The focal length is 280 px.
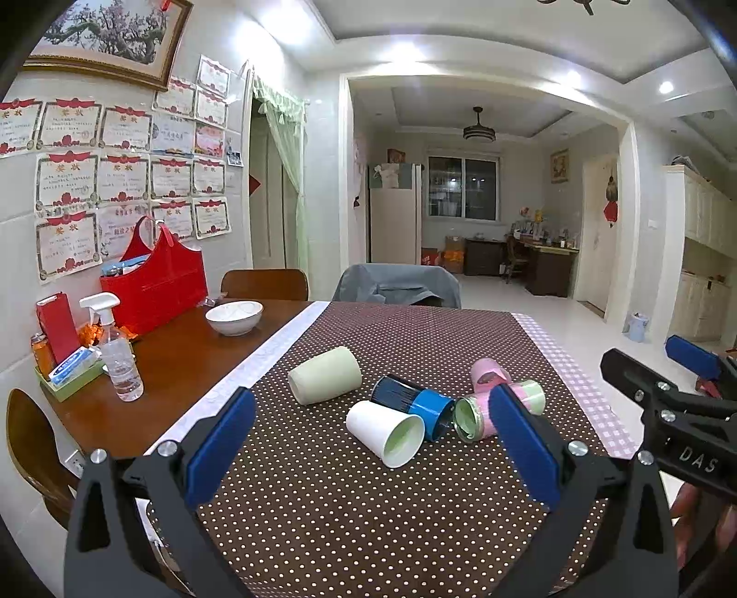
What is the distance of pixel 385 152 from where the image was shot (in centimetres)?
396.3

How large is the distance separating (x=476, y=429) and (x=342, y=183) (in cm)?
237.8

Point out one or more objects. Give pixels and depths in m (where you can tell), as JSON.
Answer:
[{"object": "light green cup", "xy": [324, 375], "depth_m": 0.425}, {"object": "dotted tablecloth", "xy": [322, 505], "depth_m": 0.254}, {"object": "white cup", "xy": [384, 433], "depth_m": 0.298}, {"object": "bowl", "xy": [234, 317]}, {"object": "blue cup", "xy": [412, 405], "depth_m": 0.355}]

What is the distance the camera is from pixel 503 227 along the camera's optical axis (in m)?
4.641

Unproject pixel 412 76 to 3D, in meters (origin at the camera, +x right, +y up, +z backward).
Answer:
(0.380, 2.101, -1.908)

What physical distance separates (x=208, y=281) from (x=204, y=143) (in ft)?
2.345

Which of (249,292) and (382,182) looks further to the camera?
(382,182)

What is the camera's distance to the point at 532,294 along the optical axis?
3.608 meters

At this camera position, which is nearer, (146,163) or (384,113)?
(146,163)

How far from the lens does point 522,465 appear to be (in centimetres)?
7.8

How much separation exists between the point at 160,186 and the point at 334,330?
95.5 cm

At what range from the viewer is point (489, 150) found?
4.229 m

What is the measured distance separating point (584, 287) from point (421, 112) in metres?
3.500

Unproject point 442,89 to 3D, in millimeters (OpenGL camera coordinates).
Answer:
(858, 2631, -2572)

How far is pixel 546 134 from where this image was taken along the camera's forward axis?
3159 mm

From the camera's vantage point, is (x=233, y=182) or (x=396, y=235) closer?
(x=233, y=182)

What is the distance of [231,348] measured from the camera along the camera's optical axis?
24.55 inches

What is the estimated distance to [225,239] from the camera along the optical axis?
1.371 meters
